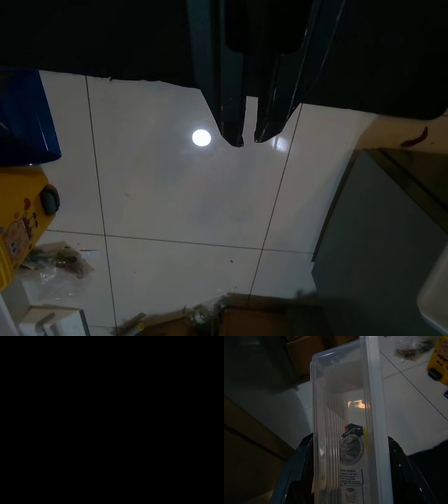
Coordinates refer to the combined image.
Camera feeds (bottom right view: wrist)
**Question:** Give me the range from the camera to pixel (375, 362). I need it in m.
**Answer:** 0.077 metres

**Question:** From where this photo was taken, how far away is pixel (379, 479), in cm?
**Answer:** 6.9 centimetres

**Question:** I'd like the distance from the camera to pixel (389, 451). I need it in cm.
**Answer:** 7.9 centimetres

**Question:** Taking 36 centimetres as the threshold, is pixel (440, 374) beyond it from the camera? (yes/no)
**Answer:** Yes

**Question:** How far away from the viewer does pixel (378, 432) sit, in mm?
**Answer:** 71 millimetres

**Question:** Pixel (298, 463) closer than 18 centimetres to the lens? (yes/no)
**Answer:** Yes

